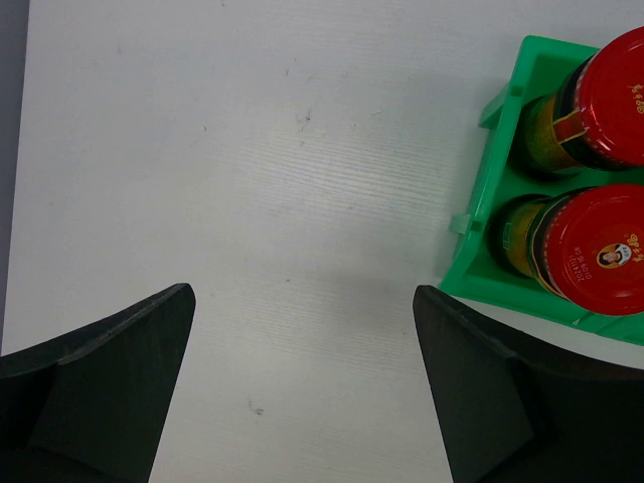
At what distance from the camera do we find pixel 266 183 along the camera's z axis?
1.167ft

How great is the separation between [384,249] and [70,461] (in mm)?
291

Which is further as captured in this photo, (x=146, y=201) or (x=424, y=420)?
(x=146, y=201)

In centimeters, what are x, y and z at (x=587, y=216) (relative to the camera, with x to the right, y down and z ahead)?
(13.3, -1.5, 19.2)

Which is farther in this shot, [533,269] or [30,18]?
[30,18]

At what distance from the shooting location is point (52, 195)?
39.0cm

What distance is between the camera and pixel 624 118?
18.7cm

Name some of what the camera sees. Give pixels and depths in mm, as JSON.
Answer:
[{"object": "red caps", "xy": [609, 253], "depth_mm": 191}, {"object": "tray", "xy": [482, 206], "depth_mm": 254}]

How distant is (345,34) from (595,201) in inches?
9.59

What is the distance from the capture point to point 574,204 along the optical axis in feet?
0.637

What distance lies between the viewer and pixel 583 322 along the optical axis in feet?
0.942

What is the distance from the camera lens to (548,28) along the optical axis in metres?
0.311

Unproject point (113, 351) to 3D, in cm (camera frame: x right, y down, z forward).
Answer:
(-4.8, 2.4, 9.2)

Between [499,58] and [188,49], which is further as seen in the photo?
[188,49]

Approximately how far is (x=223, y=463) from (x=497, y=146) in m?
0.372

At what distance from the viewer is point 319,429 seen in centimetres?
36.6

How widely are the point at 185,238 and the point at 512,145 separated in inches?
11.52

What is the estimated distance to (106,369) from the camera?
0.089m
